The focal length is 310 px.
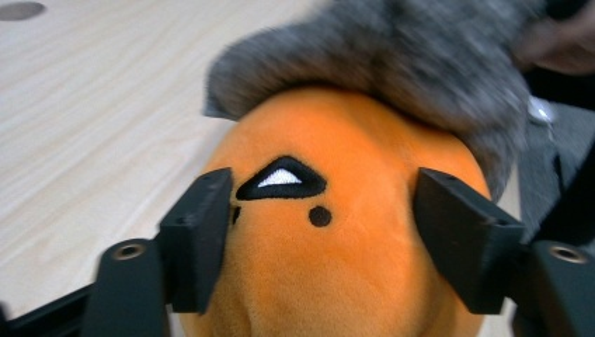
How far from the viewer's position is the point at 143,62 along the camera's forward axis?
0.29 m

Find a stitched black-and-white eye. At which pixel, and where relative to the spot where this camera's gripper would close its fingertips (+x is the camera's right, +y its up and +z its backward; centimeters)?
[281, 179], offset (-1.4, 0.5, 2.6)

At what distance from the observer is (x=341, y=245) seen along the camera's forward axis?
79mm

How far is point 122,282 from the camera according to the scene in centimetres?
5.4

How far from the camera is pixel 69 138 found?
21.9 cm

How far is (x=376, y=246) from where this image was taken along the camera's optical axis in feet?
0.26

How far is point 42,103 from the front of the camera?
24.0cm

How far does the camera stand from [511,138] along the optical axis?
0.12 m

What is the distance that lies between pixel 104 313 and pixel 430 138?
0.09 meters

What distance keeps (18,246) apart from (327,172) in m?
0.18

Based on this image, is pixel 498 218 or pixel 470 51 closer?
pixel 498 218

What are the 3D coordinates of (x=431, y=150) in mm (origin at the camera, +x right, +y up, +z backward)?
(42, 6, -95)

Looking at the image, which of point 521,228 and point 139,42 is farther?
point 139,42

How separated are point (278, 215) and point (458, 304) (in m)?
0.05

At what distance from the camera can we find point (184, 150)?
221mm

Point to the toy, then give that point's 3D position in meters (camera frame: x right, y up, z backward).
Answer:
(315,281), at (0.004, -0.028, -0.077)

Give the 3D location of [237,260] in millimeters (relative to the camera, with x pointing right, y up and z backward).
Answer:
(-16, -25, -83)

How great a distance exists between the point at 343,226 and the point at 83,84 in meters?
0.28
